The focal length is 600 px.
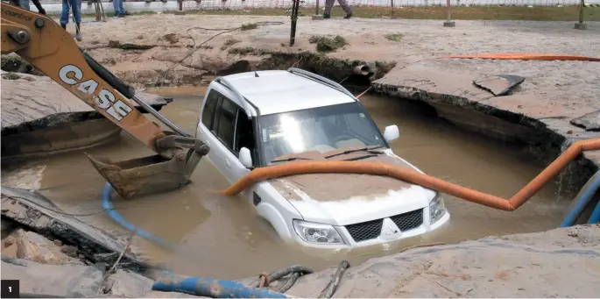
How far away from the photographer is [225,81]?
8.78 m

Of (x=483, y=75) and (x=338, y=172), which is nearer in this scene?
(x=338, y=172)

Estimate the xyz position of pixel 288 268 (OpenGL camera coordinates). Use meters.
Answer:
(-0.09, -0.94, -4.75)

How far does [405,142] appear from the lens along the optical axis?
37.3 ft

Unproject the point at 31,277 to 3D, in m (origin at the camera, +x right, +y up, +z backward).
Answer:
(-1.98, -0.94, -4.44)

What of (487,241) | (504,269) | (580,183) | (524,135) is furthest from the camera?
(524,135)

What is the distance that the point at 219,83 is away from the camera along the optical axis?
8.94 m

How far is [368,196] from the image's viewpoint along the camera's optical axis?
6281mm

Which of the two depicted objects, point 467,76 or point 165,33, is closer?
point 467,76

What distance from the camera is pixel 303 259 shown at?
6.03 metres

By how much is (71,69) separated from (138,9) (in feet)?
60.0

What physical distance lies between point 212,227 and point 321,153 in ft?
5.46

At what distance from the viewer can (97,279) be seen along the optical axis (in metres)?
4.88

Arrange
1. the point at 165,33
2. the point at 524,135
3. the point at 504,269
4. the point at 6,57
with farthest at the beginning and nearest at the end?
the point at 165,33 > the point at 6,57 > the point at 524,135 > the point at 504,269

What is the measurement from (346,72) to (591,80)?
556cm

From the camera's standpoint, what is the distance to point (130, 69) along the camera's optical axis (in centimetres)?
1595

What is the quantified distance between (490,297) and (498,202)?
302cm

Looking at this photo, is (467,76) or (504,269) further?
(467,76)

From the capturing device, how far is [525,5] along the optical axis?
74.5ft

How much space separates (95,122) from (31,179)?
190 centimetres

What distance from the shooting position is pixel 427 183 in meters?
6.65

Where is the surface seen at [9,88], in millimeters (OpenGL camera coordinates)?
(-5003, 1055, -10359)

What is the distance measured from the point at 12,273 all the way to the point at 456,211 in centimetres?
526
